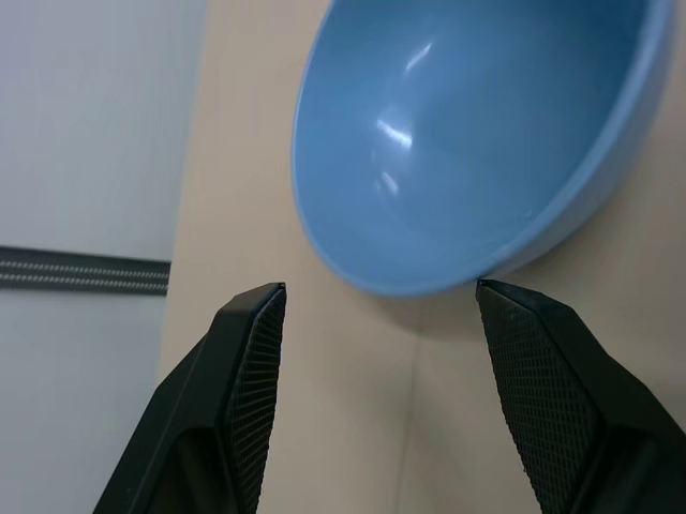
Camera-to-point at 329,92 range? 20.8cm
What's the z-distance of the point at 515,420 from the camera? 8.3cm
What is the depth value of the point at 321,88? 20.7cm
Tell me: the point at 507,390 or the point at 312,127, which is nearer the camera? the point at 507,390
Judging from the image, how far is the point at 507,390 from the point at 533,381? 1.3cm
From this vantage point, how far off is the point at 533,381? 7.5cm
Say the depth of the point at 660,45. 7.8cm
